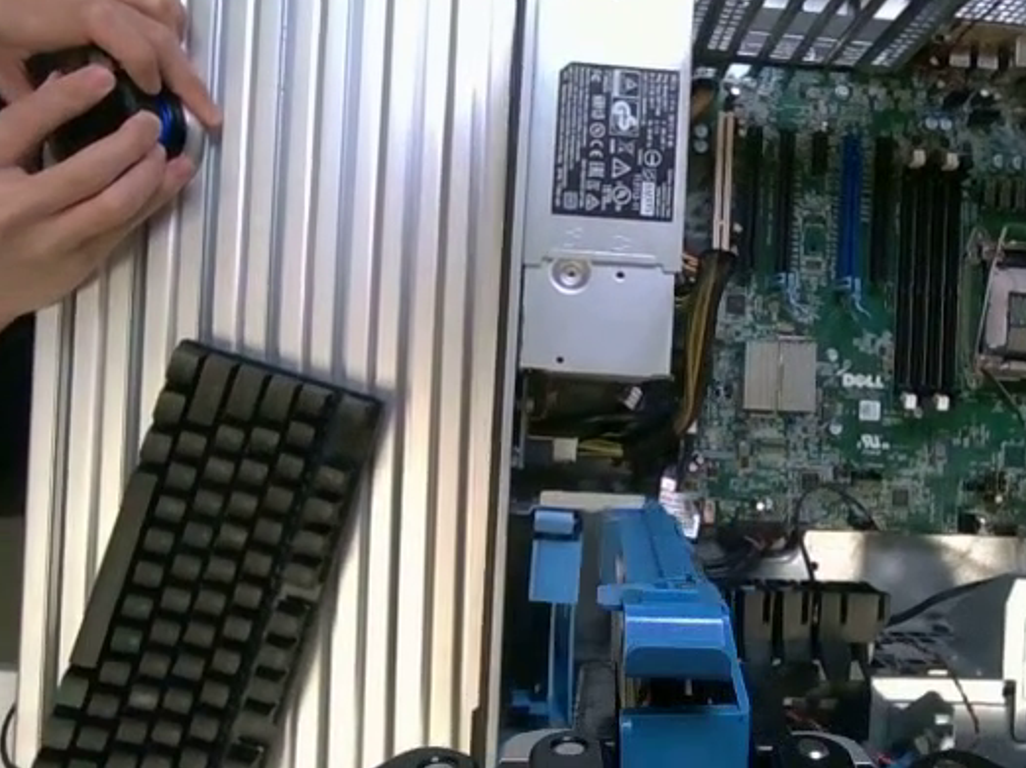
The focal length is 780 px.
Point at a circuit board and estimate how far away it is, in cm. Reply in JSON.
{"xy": [867, 380], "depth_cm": 48.0}
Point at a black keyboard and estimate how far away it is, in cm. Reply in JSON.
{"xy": [254, 452], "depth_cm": 44.3}
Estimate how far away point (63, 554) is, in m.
0.465
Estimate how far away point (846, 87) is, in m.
0.483
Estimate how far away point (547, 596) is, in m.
0.327
